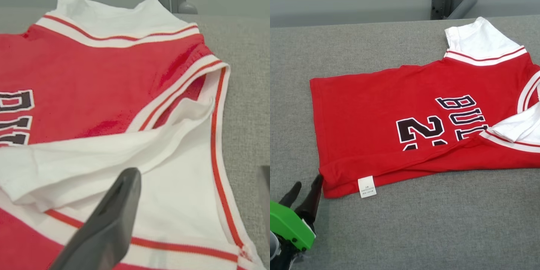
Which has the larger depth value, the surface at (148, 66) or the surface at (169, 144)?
surface at (148, 66)
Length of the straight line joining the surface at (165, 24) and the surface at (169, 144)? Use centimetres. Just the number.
16.3
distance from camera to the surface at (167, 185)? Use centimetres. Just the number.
17.1
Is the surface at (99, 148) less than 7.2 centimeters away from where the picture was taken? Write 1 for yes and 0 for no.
0
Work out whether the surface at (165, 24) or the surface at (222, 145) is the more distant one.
surface at (165, 24)
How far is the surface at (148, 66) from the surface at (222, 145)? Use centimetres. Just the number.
9.6
